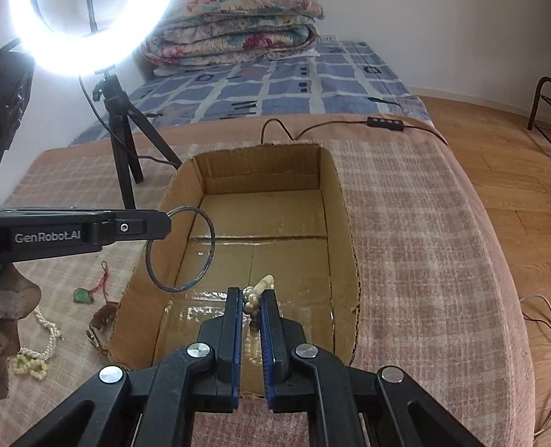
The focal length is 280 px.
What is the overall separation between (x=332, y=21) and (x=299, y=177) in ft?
4.41

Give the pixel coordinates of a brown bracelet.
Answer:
(102,319)

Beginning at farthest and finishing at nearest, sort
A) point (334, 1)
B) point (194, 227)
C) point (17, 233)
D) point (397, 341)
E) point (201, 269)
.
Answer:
point (334, 1) > point (194, 227) > point (201, 269) > point (397, 341) > point (17, 233)

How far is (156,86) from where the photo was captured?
3.088ft

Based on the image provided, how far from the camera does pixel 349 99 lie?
0.60 metres

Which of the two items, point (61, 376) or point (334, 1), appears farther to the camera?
point (334, 1)

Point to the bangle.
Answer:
(180,249)

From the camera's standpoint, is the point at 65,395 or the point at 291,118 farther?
the point at 291,118

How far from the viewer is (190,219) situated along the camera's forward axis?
0.32m

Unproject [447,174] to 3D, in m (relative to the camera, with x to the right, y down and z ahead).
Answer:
(0.250, -0.068, 0.346)

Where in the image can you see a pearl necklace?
[259,290]

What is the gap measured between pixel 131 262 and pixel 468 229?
401 millimetres

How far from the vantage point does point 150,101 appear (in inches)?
31.31

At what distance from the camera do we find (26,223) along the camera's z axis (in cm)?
7.5

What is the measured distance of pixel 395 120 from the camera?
46.7 centimetres

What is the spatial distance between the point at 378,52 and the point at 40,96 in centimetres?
155.8

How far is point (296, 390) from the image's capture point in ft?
0.22

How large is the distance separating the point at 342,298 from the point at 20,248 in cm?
21.0

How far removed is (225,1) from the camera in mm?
787

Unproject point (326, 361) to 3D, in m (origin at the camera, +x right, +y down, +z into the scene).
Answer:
(0.016, 0.040, 0.074)
